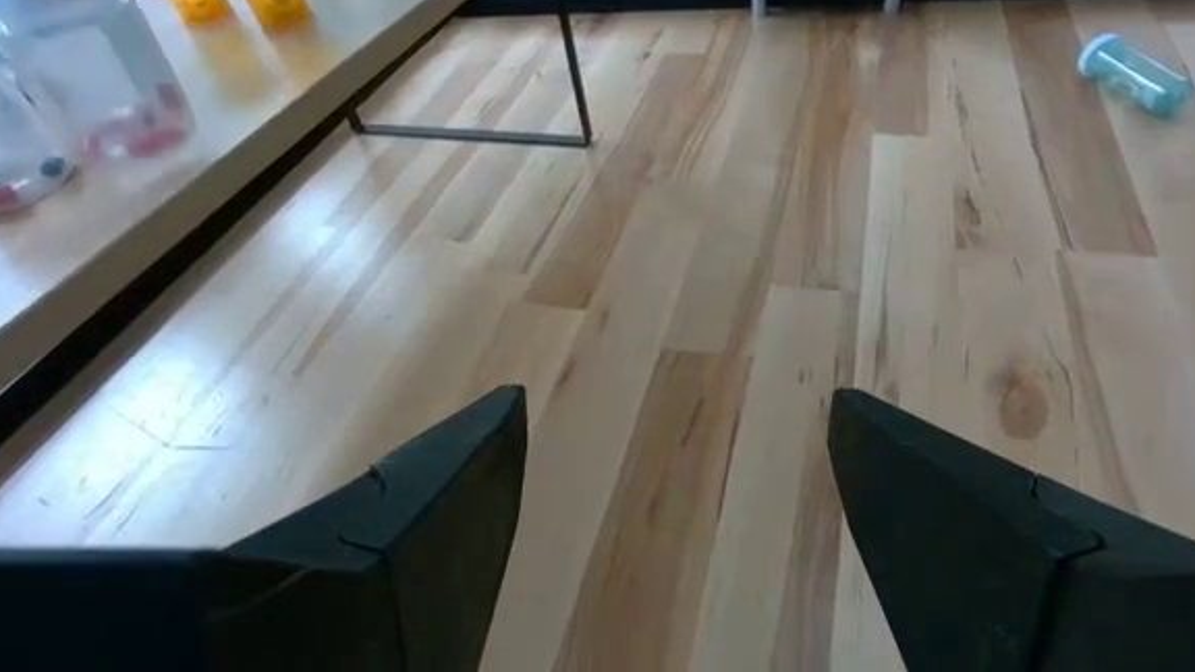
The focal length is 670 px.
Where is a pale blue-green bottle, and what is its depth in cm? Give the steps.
Position in the image: (1117, 63)
Endpoints: (1085, 46), (1184, 102)
Apparent span = √((1184 − 1085)² + (102 − 46)²) = 114 px
Physical span ≈ 6.7 cm
Distance from the camera = focal length × physical span ÷ apparent span = 670 × 6.7 ÷ 114 = 39.4 cm
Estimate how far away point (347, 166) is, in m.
0.495
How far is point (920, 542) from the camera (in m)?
0.081
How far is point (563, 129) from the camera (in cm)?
48.6
